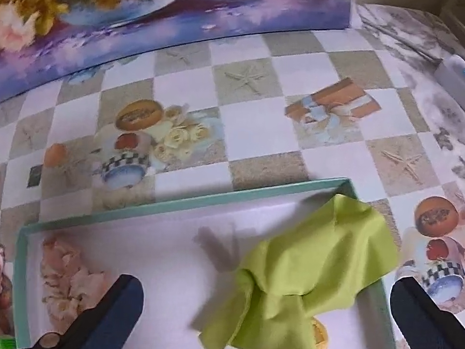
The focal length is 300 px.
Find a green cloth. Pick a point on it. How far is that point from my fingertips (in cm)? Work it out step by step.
Where the fingertips would meet: at (266, 271), depth: about 12.9 cm
Green cloth: at (313, 269), depth: about 20.2 cm
Forward = object depth - fingertip depth = 20.2 - 12.9 = 7.3 cm
Right of the fingertips: about 3.4 cm
Down from the fingertips: about 1.9 cm
Distance = sqrt(forward^2 + right^2 + down^2) = sqrt(7.3^2 + 3.4^2 + 1.9^2) = 8.3 cm
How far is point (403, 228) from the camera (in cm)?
24.4
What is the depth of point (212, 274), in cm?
22.2
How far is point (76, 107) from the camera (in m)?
0.288
